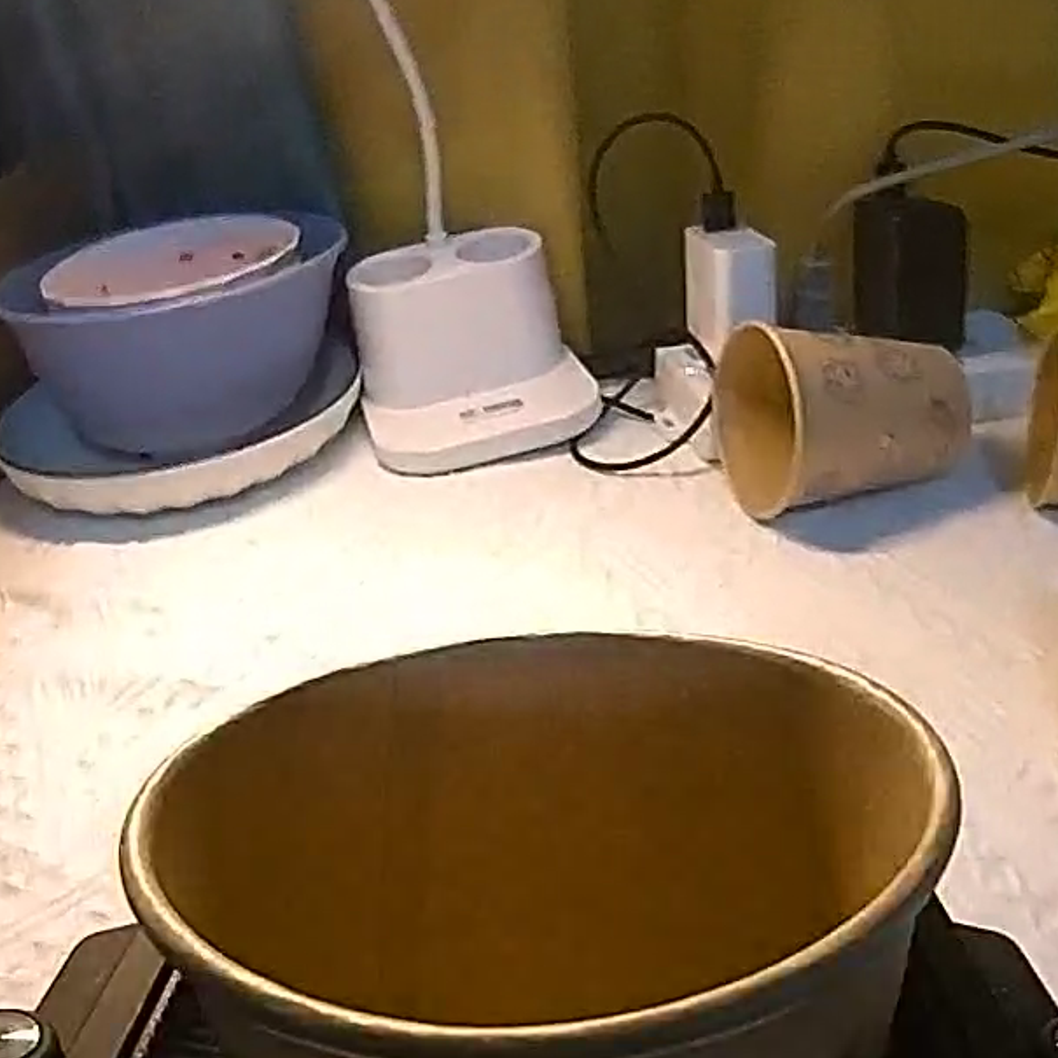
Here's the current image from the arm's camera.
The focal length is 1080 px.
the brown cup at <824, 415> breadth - 2.2 inches
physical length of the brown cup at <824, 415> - 3.9 inches
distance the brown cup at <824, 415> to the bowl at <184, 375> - 9.7 inches
